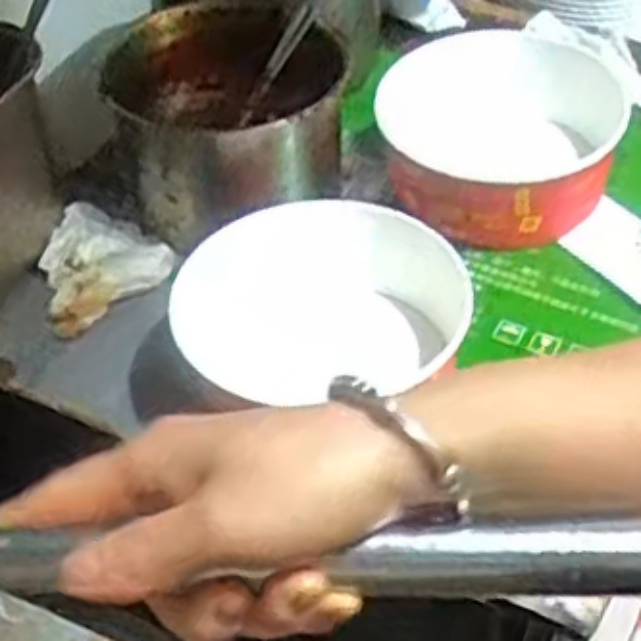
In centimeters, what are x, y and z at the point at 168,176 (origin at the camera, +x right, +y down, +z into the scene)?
(-8.8, -8.3, 66.0)

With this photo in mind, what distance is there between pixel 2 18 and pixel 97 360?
0.195 metres

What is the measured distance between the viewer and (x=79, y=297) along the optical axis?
2.172 ft

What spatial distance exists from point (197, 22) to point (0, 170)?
0.156 metres

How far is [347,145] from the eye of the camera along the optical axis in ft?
2.512

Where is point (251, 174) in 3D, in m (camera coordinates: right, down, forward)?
(-0.040, -0.084, 0.656)

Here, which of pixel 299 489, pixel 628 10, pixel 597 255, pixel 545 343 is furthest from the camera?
pixel 628 10

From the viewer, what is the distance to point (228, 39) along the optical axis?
697 mm

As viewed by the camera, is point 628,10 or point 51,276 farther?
point 628,10

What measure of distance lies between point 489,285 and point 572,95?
15.4 centimetres

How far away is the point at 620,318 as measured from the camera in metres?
0.638

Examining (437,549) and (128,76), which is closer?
(437,549)

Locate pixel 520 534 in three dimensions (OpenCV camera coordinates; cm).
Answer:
(6.1, 6.6, 33.0)

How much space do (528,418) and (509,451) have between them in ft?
0.038

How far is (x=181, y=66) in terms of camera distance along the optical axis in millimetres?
721

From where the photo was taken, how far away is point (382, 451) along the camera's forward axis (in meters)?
0.316

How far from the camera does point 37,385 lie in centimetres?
63.4

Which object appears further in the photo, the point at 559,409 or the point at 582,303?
the point at 582,303

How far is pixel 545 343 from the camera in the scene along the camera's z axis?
2.078 ft

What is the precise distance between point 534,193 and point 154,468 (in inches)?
15.24

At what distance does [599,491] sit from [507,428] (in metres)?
0.037

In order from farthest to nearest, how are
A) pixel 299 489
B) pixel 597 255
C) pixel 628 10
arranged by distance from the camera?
1. pixel 628 10
2. pixel 597 255
3. pixel 299 489

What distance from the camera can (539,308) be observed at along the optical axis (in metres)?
0.653
